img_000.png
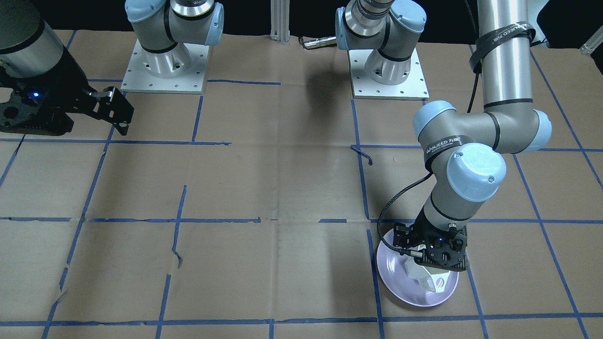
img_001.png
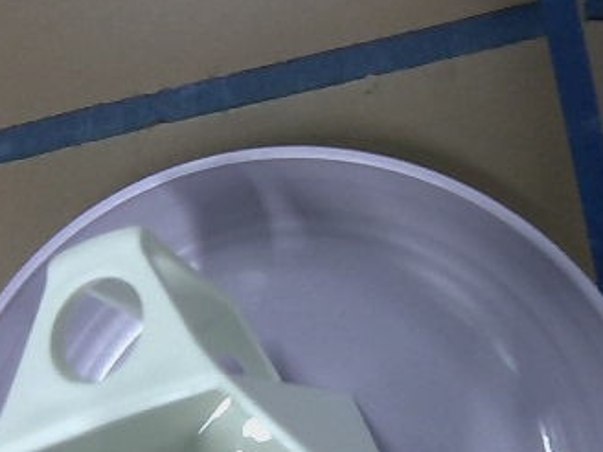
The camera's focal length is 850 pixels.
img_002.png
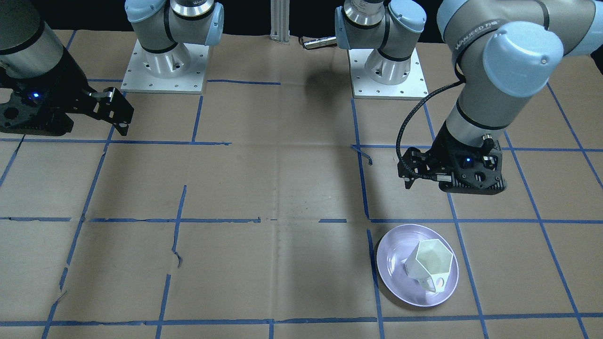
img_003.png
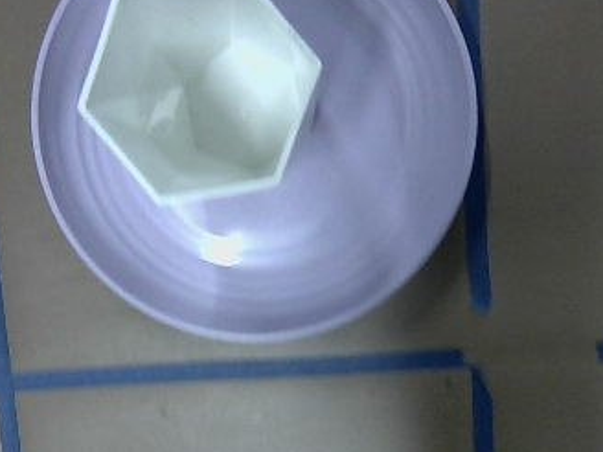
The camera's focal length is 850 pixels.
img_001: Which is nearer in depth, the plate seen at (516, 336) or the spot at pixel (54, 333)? the spot at pixel (54, 333)
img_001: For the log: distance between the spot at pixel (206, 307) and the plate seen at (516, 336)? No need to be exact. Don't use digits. eighty-three millimetres
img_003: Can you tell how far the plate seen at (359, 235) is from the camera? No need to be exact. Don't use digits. four hundred ten millimetres
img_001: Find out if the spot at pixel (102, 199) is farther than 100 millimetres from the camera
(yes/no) yes
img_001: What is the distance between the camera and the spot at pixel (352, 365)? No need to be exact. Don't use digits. two hundred thirty-seven millimetres
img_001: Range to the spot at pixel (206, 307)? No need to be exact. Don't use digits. two hundred nineteen millimetres
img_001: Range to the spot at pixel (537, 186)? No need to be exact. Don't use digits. two hundred thirty-eight millimetres
